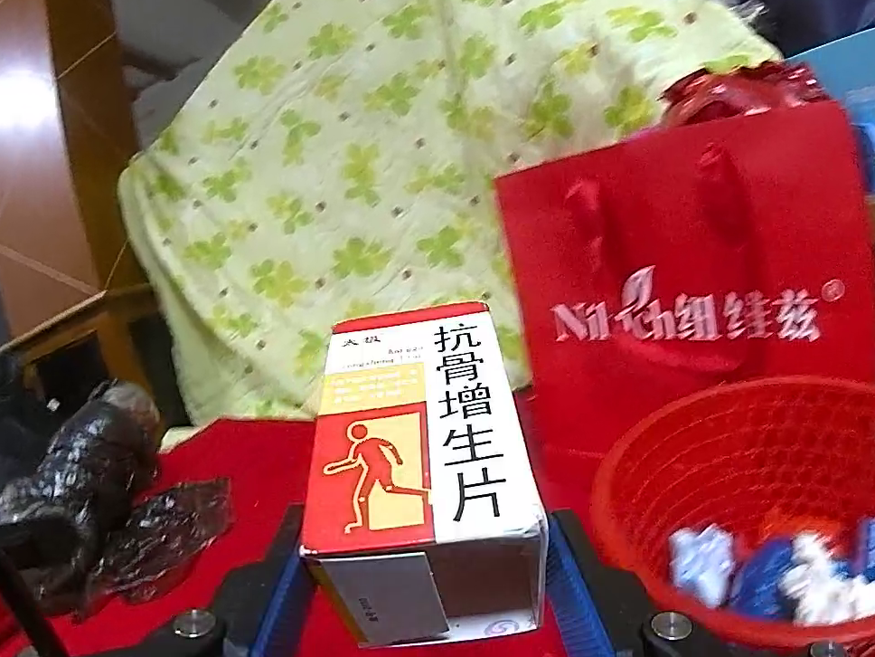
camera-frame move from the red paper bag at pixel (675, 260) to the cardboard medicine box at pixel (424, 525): 20.3 centimetres left, 11.7 centimetres down and 31.3 centimetres back
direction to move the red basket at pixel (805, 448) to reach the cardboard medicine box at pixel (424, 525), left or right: left
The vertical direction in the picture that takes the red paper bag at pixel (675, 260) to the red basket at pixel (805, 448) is down.
